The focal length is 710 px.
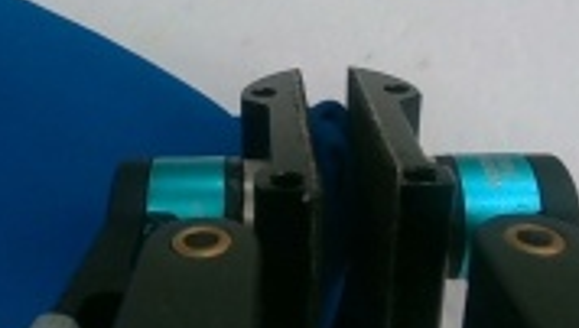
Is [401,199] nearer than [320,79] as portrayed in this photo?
Yes

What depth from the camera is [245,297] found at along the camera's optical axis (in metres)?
0.063

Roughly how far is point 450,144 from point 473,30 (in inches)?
1.23

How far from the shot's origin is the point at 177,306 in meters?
0.062

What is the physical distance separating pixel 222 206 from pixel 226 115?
0.202ft

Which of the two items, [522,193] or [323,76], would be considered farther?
[323,76]

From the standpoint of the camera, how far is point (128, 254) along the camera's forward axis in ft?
0.253

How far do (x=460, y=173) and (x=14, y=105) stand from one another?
102mm

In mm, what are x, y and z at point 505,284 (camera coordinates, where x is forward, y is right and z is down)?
(67, 20, 11)

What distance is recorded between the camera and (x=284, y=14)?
6.79 inches

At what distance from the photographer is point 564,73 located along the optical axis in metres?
0.161

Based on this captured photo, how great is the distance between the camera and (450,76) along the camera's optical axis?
162 mm

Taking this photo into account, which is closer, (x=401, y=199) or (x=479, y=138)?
(x=401, y=199)

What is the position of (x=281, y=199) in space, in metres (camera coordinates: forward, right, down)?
(0.083, -0.001, 0.004)

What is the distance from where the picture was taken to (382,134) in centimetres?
9.1

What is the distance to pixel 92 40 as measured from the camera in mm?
159

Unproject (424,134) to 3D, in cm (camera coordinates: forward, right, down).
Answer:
(15.6, 2.9, -0.7)

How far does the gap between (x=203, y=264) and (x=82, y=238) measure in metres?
0.072

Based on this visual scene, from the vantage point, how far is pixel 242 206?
85mm

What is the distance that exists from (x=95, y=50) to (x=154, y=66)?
16 mm

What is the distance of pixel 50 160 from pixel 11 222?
1.5cm
